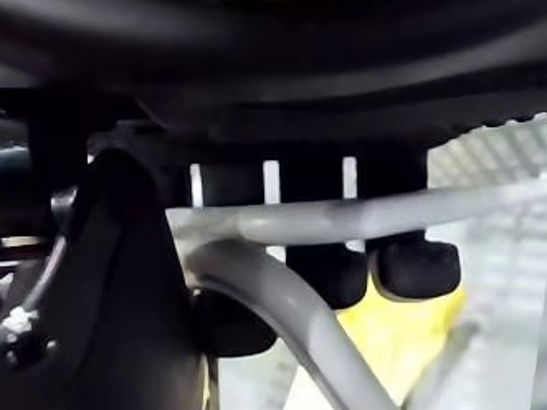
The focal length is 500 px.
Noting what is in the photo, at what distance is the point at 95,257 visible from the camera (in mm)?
61

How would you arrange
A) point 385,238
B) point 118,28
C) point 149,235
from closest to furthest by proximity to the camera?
point 118,28, point 149,235, point 385,238

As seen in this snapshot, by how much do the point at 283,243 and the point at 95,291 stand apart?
4.8 centimetres

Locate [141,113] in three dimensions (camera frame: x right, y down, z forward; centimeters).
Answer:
(-1.9, -1.3, 7.3)

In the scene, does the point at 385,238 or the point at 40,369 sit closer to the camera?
the point at 40,369

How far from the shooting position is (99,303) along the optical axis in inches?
2.41

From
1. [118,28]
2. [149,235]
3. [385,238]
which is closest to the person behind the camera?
[118,28]

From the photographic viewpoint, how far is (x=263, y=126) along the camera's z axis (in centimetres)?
6.8

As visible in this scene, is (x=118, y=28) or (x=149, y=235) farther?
(x=149, y=235)

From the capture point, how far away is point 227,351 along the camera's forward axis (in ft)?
0.321

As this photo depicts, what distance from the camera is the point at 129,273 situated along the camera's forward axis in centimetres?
6.8

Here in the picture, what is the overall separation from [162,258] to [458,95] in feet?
0.156

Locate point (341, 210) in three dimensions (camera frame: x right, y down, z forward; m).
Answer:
(0.014, 0.001, 0.102)

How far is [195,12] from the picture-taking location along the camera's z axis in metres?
0.050

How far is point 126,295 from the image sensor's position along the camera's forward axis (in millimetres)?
66

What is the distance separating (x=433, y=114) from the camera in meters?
0.071

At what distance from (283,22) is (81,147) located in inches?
1.36

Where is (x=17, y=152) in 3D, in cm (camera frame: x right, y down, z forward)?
(-3.2, -0.6, 6.0)

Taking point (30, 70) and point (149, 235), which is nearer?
point (30, 70)

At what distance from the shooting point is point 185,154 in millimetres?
100

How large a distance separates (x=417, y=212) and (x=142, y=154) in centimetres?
6.0

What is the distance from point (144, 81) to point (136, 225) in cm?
2.4
